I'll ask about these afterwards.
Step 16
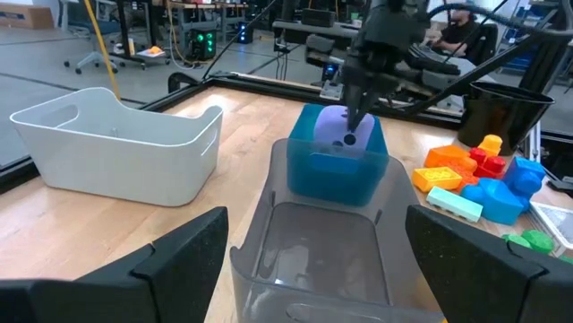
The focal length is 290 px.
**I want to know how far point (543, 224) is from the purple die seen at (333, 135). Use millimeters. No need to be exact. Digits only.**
277

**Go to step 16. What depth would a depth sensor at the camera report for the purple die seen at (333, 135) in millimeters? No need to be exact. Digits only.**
406

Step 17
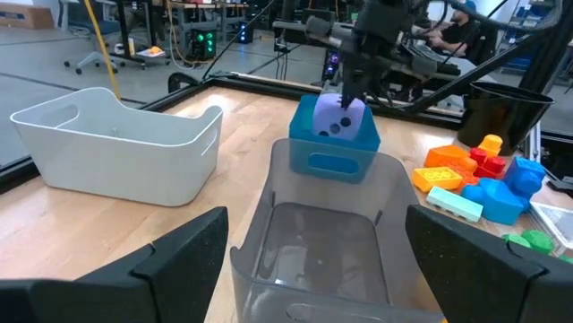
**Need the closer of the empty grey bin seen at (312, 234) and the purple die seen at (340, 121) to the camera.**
empty grey bin

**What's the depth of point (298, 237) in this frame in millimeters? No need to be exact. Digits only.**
307

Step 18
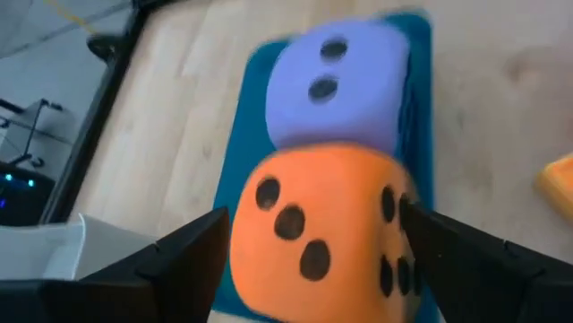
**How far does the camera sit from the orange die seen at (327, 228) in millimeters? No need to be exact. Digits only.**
122

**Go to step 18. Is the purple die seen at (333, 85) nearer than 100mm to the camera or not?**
No

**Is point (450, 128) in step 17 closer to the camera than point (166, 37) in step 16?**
Yes

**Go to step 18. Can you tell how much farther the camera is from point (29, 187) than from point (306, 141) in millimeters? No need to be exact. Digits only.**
1807

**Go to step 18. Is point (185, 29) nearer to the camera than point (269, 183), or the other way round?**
point (269, 183)

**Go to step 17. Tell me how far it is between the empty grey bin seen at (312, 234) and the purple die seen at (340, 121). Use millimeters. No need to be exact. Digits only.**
184

